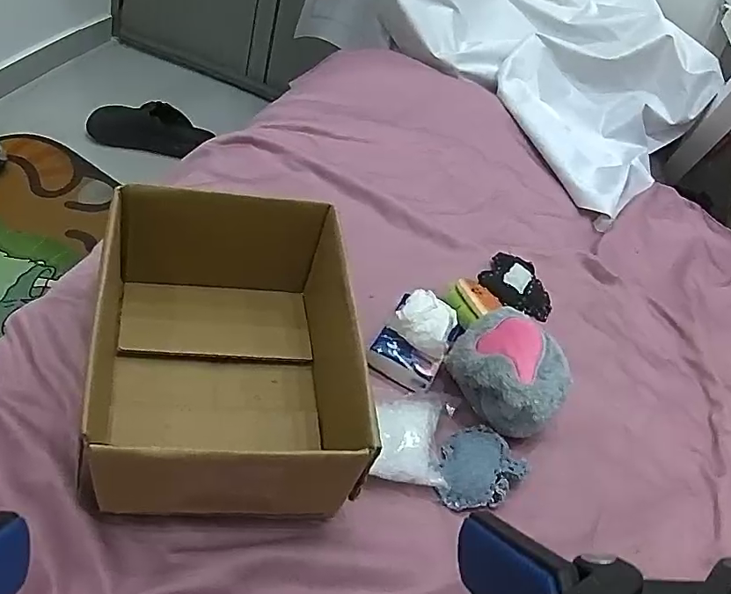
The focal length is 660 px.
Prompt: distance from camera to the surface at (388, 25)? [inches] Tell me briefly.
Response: I'd estimate 32.9 in.

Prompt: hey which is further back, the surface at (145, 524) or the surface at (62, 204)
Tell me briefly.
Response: The more distant is the surface at (62, 204).

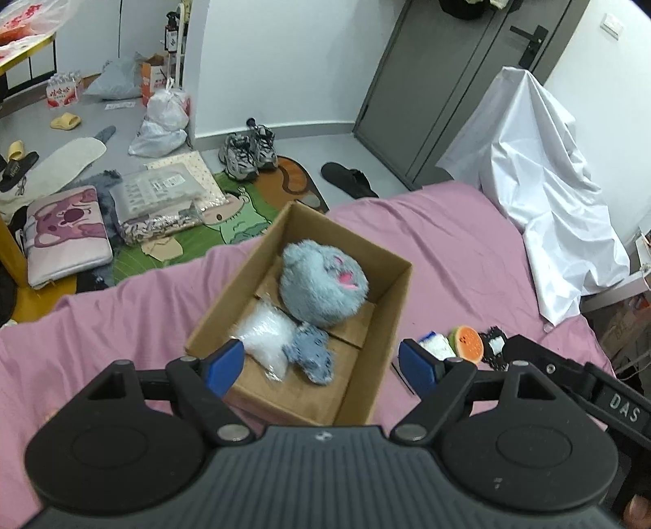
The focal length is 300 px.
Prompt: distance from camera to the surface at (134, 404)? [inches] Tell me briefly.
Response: I'd estimate 2.5 in.

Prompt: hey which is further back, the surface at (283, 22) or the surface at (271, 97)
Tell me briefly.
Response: The more distant is the surface at (271, 97).

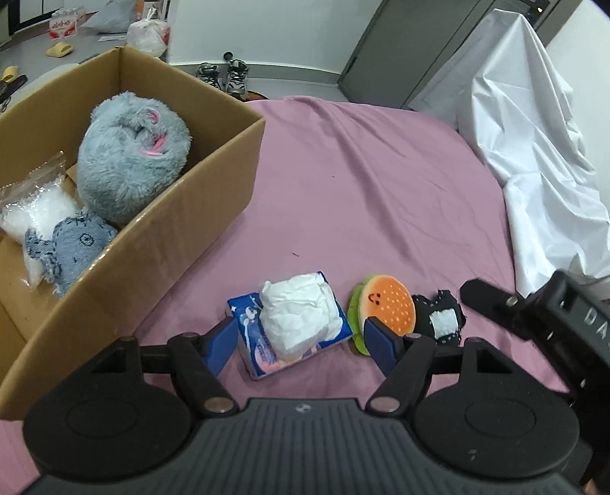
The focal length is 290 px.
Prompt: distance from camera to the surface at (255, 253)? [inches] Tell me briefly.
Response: I'd estimate 7.9 in.

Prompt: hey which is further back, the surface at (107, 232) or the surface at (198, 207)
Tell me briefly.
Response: The more distant is the surface at (107, 232).

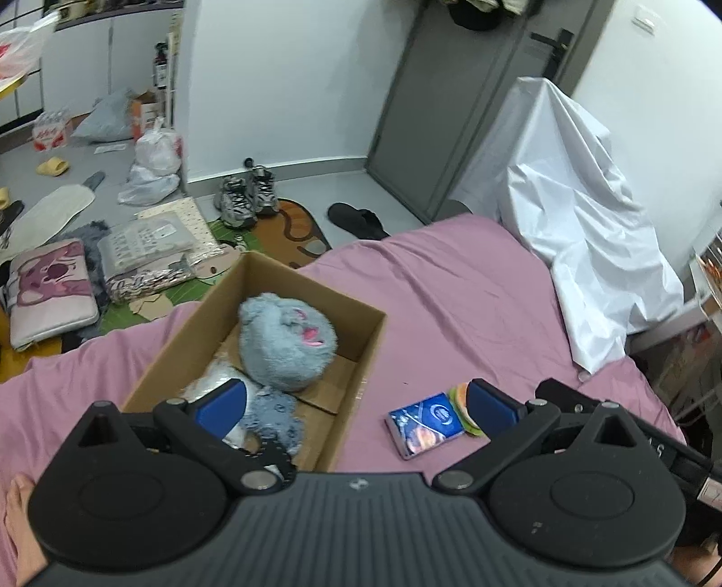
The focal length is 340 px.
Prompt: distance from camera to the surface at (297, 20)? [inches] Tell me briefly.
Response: I'd estimate 32.2 in.

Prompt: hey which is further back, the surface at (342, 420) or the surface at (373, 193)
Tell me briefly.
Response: The more distant is the surface at (373, 193).

